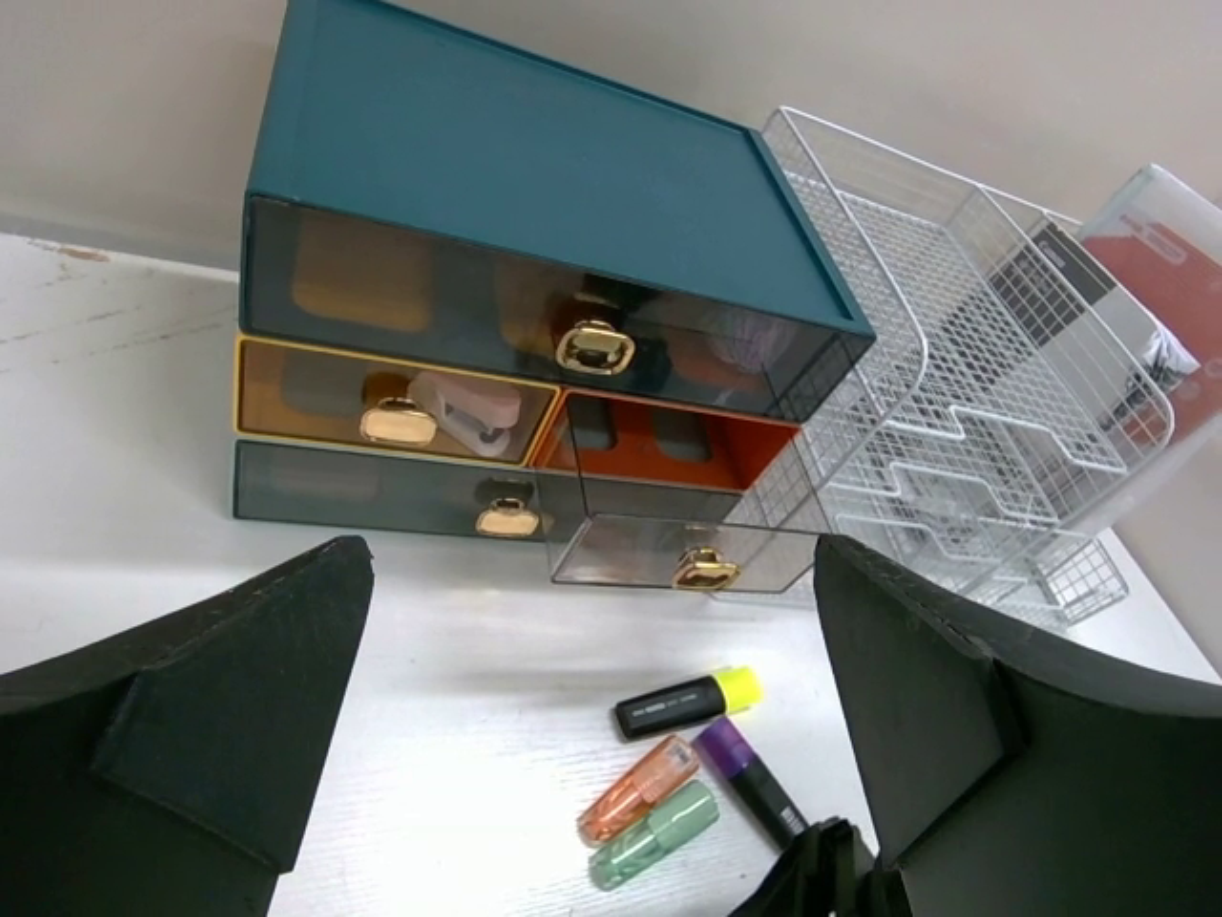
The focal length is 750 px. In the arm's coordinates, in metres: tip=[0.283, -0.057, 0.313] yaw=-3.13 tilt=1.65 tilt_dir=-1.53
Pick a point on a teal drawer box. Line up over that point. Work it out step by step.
Teal drawer box: pixel (478, 205)
Going straight down, the gripper lands: below the image
Offset right in the image ≈ -0.036 m
Offset up in the image ≈ 0.242 m
Image right, in the arm's axes = (cos(yaw), sin(yaw)) = (cos(-3.13), sin(-3.13)) = (-1.000, -0.012)
Image up, in the arm's axes = (-sin(yaw), cos(yaw)) = (0.012, -1.000)
Move = offset right × image right + offset up × image up = -0.036 × (-1.000, -0.012) + 0.242 × (0.012, -1.000) = (0.039, -0.242) m
Goal = tip + move = (0.283, -0.057) + (0.039, -0.242) = (0.322, -0.299) m
Length of the move = √(0.039² + (-0.242)²) = 0.245 m
Lined up already (within 0.02 m)? 0.245 ≥ 0.02, so no
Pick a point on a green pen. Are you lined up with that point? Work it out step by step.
Green pen: pixel (690, 810)
Going straight down, the gripper lands: below the image
Offset right in the image ≈ 0.171 m
Offset up in the image ≈ 0.068 m
Image right, in the arm's axes = (cos(yaw), sin(yaw)) = (cos(-3.13), sin(-3.13)) = (-1.000, -0.012)
Image up, in the arm's axes = (-sin(yaw), cos(yaw)) = (0.012, -1.000)
Move = offset right × image right + offset up × image up = 0.171 × (-1.000, -0.012) + 0.068 × (0.012, -1.000) = (-0.170, -0.070) m
Goal = tip + move = (0.283, -0.057) + (-0.170, -0.070) = (0.113, -0.127) m
Length of the move = √((-0.170)² + (-0.070)²) = 0.184 m
Lined up (within 0.02 m)? 0.184 ≥ 0.02, so no
